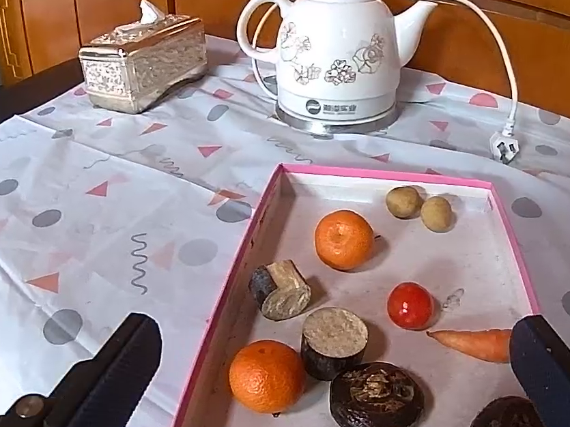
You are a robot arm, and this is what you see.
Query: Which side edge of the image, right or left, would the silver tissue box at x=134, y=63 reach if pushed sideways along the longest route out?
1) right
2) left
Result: 1) right
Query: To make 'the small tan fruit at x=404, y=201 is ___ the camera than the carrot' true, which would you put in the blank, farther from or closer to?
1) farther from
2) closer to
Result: 1) farther from
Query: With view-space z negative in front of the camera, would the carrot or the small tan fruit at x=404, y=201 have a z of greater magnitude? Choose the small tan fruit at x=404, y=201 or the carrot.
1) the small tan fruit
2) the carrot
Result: 1) the small tan fruit
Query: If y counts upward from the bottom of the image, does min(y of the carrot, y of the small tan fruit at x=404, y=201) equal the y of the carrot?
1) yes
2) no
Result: 1) yes
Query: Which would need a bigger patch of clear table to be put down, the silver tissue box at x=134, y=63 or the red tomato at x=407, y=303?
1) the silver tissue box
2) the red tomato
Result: 1) the silver tissue box
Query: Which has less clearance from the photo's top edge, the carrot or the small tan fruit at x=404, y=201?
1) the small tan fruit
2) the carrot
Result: 1) the small tan fruit
